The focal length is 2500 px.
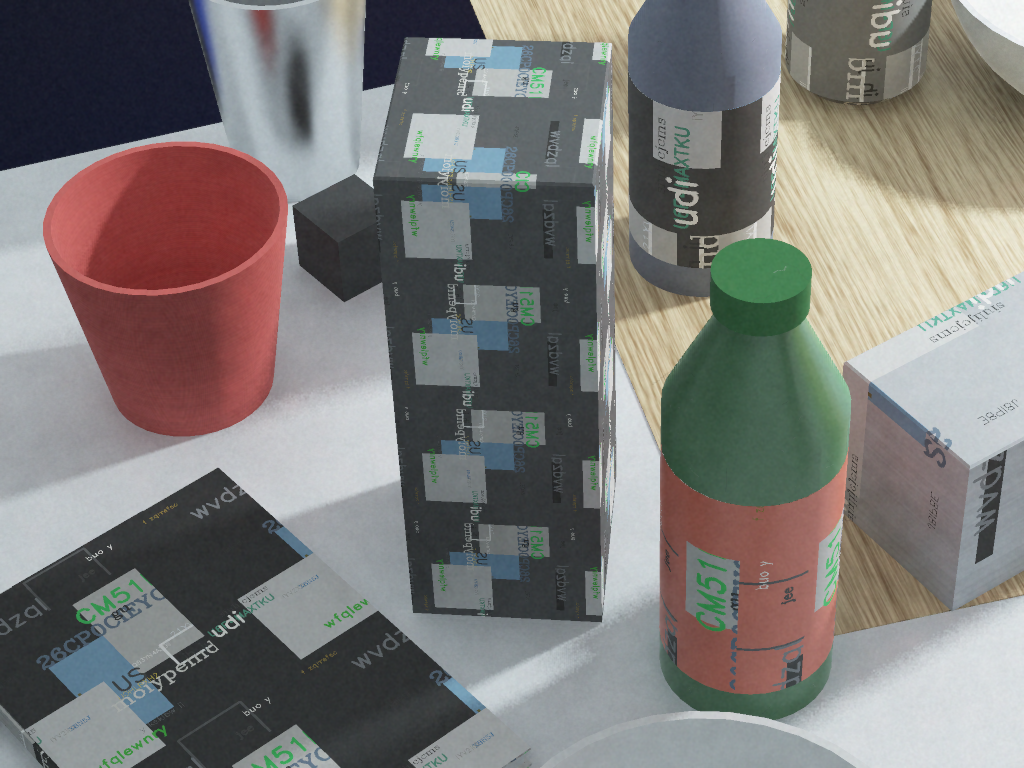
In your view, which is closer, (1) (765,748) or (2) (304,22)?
(1) (765,748)

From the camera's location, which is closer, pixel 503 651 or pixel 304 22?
pixel 503 651

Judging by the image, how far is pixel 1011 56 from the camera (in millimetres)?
1030

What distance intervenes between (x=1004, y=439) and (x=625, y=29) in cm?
37.2

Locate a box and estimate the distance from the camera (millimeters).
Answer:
(502, 322), 781 millimeters

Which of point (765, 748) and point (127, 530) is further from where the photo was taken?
point (127, 530)

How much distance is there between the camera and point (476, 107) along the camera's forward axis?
0.771 meters

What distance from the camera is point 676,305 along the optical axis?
99.4 cm

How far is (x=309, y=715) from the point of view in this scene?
83.4cm

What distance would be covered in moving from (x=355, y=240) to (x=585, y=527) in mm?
201

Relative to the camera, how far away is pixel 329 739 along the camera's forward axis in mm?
826

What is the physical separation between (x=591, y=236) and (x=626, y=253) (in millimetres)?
266

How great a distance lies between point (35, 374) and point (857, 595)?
0.333 m

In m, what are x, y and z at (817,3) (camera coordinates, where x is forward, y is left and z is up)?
(1.054, -0.129, 0.160)

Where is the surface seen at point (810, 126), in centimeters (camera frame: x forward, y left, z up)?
(107.7, -12.9, 11.1)

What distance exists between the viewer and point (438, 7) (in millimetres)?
1503

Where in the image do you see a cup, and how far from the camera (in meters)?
(167,242), 0.969 meters

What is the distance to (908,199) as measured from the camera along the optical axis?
103.8 cm

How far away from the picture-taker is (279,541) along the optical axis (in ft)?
2.932
